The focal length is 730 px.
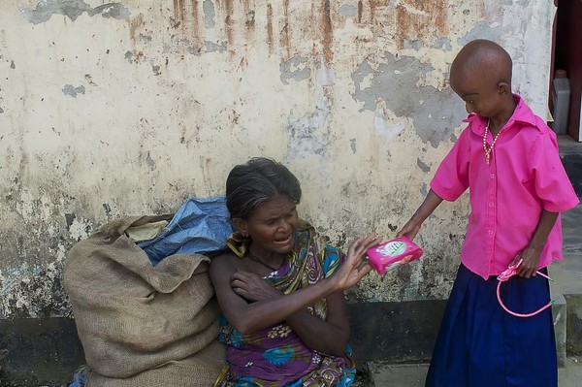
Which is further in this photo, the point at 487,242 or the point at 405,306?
the point at 405,306

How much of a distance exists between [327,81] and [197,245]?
2.84 ft

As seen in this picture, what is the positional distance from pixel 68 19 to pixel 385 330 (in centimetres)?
193

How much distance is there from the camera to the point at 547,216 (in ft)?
7.78

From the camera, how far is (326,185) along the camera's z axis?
123 inches

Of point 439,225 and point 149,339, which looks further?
point 439,225

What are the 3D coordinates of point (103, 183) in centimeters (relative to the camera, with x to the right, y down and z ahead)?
(-81, -4, 313)

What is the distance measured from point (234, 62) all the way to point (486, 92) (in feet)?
3.66

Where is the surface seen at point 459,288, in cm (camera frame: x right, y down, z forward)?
(63, 36, 273)

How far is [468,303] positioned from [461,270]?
129 mm

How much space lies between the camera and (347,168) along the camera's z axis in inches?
123

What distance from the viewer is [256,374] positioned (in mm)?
2674

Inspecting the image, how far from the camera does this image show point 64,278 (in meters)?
2.80

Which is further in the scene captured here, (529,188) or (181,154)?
(181,154)

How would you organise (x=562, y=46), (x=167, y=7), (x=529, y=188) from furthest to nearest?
(x=562, y=46) → (x=167, y=7) → (x=529, y=188)

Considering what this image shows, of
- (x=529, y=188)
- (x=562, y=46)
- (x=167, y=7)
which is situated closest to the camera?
(x=529, y=188)

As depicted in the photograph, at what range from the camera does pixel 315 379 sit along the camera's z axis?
2617 millimetres

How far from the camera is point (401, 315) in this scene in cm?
331

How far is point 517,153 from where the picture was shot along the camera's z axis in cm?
238

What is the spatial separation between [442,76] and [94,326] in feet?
5.59

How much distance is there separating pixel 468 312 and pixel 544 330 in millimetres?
275

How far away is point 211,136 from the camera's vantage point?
10.1ft

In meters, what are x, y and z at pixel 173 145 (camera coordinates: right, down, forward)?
(-0.50, -0.20, 3.08)
